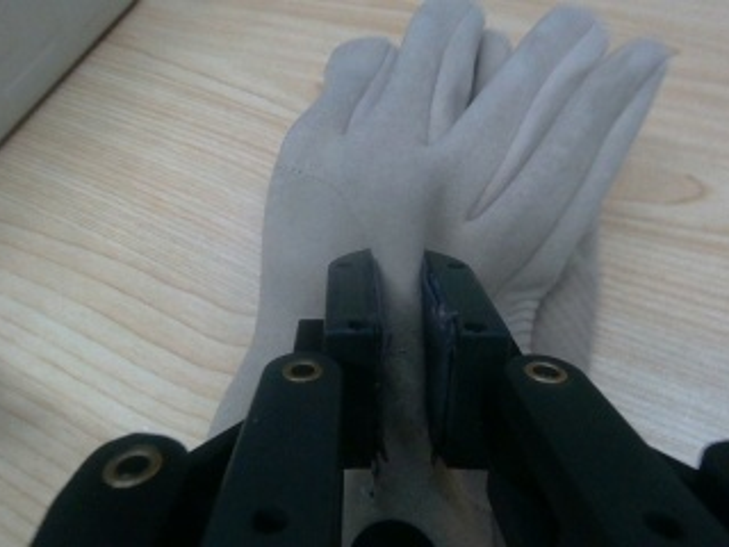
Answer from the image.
[request] Depth order question: does the spot at pixel 408,507 come after the spot at pixel 83,356 going away from the camera?
[reply] No
[request] Is the separation between the spot at pixel 705,60 and the camera under 8 centimetres?
[reply] No
[request] Guess how far the spot at pixel 178,94 is from the lens. Give it in centimetres. Digits only.
[reply] 20.2
